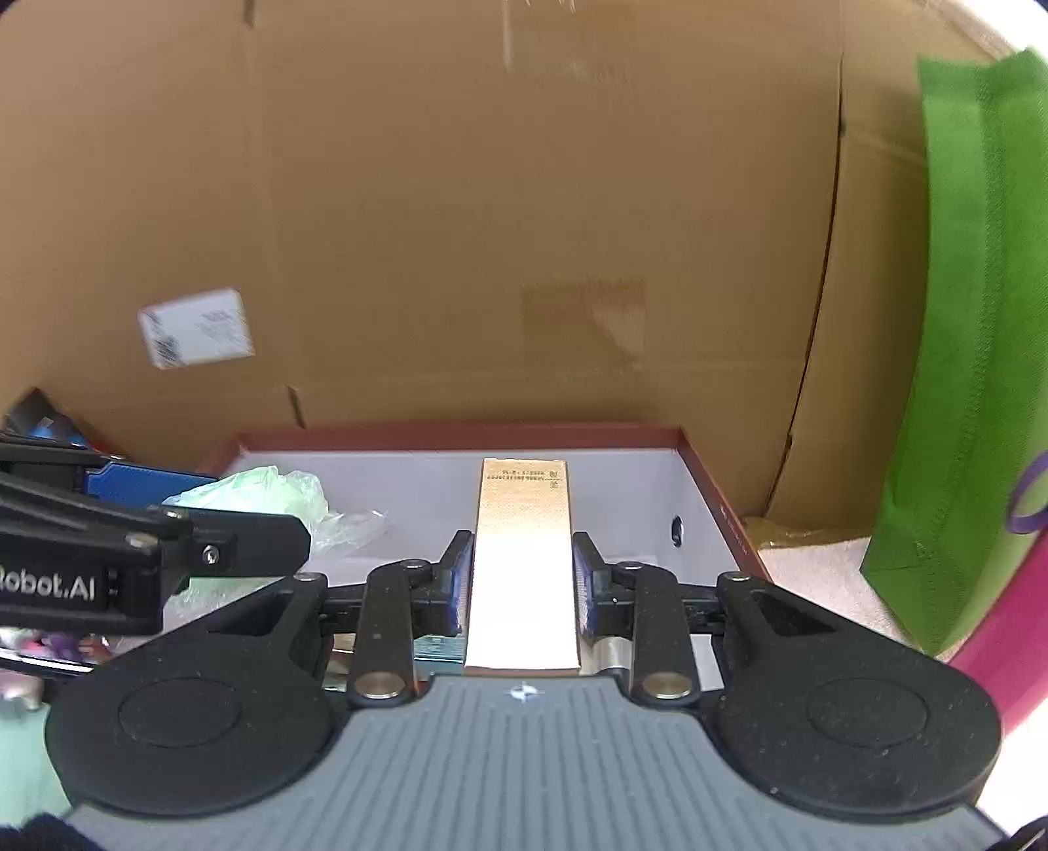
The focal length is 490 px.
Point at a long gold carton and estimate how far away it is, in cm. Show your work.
Position in the image: (523, 563)
Endpoints: (472, 565), (573, 567)
Span in pixels = √((573 − 472)² + (567 − 565)²) = 101 px
Real span ≈ 2.5 cm
Depth = focal length × real span ÷ span in pixels = 490 × 2.5 ÷ 101 = 12.1 cm
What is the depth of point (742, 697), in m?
0.054
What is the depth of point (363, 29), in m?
0.207
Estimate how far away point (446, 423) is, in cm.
38.1
